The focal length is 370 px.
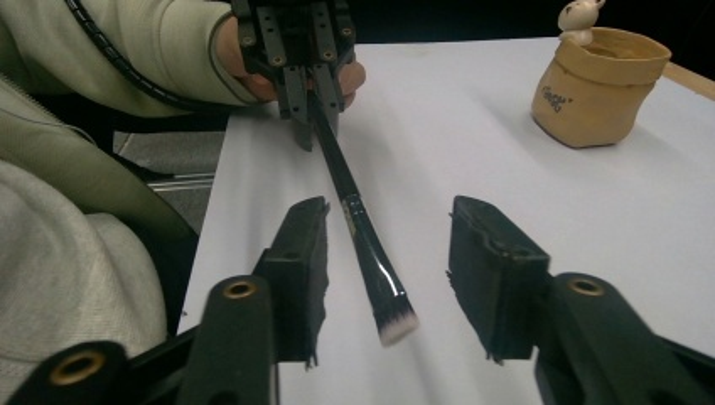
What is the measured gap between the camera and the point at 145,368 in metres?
0.061

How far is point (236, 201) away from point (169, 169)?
3.684ft

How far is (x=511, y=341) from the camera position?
7.5 cm

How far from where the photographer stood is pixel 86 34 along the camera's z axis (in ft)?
1.042

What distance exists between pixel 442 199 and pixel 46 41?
1.199ft

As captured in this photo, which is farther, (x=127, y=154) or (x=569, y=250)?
(x=127, y=154)

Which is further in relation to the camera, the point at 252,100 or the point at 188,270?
the point at 252,100

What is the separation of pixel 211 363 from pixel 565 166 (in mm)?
311

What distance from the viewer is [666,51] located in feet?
0.892

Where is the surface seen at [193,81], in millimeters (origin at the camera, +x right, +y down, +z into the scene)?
(-147, -108, 328)

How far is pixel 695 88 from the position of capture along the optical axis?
44.1cm

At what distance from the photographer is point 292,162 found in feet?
0.960

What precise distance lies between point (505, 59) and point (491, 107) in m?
0.141

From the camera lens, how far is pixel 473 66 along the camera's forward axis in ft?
1.473

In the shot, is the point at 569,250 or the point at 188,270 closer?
the point at 569,250

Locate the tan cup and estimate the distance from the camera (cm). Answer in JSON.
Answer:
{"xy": [601, 86], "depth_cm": 27.7}

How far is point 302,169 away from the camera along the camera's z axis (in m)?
0.286

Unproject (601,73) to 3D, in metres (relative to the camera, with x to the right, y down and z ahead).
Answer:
(0.182, -0.096, 0.271)
